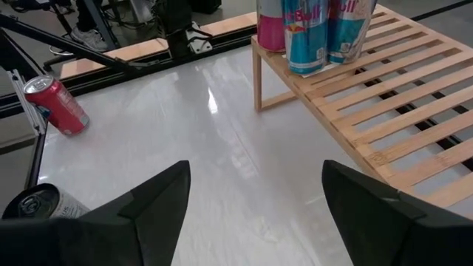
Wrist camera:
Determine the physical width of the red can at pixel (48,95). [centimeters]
Around 6.4 cm.

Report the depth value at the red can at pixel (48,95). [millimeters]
Around 443 mm.

